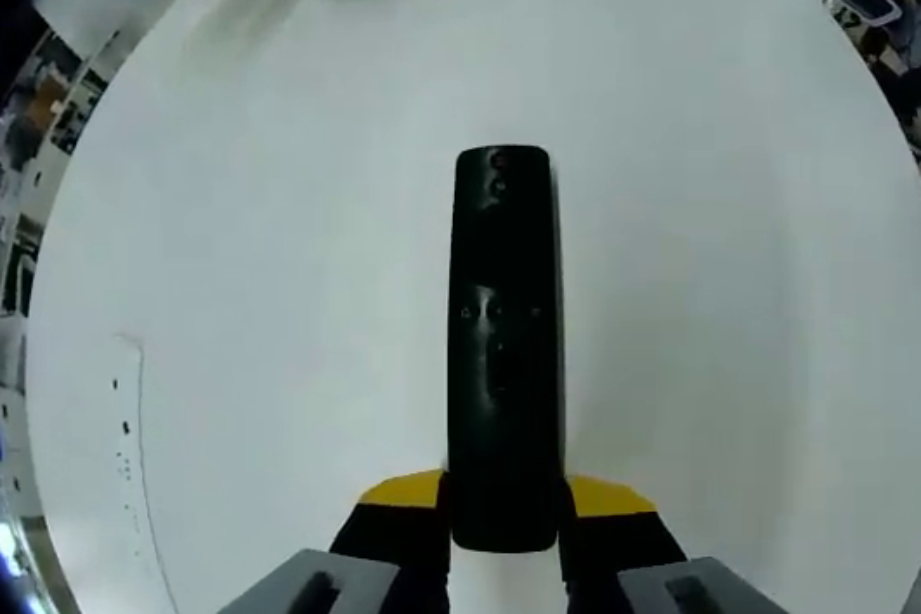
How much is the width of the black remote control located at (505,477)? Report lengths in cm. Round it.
I'd say 4cm.
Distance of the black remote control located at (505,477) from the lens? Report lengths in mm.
Close to 105mm.
